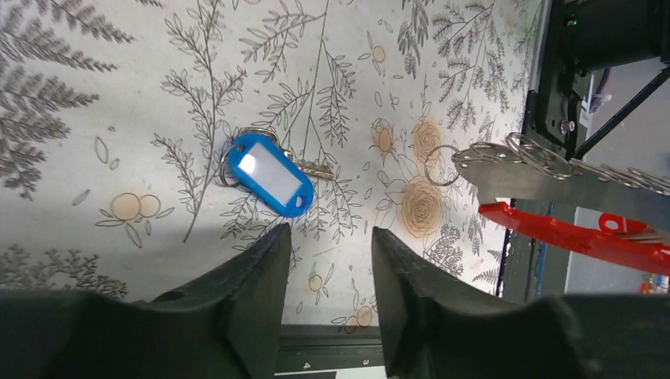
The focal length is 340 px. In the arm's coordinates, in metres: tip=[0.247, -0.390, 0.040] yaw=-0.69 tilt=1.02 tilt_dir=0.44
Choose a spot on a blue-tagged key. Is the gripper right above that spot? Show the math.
Blue-tagged key: at (264, 170)
Where the gripper would land: (302, 230)
Offset right in the image ≈ -0.024 m
Offset up in the image ≈ 0.029 m
Image right, in the arm's axes = (cos(yaw), sin(yaw)) = (cos(-0.69), sin(-0.69)) = (0.771, -0.637)
Image up, in the arm's axes = (-sin(yaw), cos(yaw)) = (0.637, 0.771)
Move = offset right * image right + offset up * image up = -0.024 * (0.771, -0.637) + 0.029 * (0.637, 0.771) = (0.000, 0.038) m
Goal = tip + move = (0.247, -0.390) + (0.000, 0.038) = (0.247, -0.352) m
Distance to move = sqrt(0.000^2 + 0.038^2) = 0.038 m
Lined up (within 0.02 m)? 0.038 >= 0.02, so no
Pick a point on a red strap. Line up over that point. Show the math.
Red strap: at (592, 242)
Where the gripper would land: (302, 230)
Offset right in the image ≈ 0.130 m
Offset up in the image ≈ -0.008 m
Image right, in the arm's axes = (cos(yaw), sin(yaw)) = (cos(-0.69), sin(-0.69)) = (0.771, -0.637)
Image up, in the arm's axes = (-sin(yaw), cos(yaw)) = (0.637, 0.771)
Move = offset right * image right + offset up * image up = 0.130 * (0.771, -0.637) + (-0.008) * (0.637, 0.771) = (0.095, -0.089) m
Goal = tip + move = (0.247, -0.390) + (0.095, -0.089) = (0.342, -0.479) m
Distance to move = sqrt(0.095^2 + (-0.089)^2) = 0.130 m
Lined up before the move (within 0.02 m)? 0.130 >= 0.02, so no
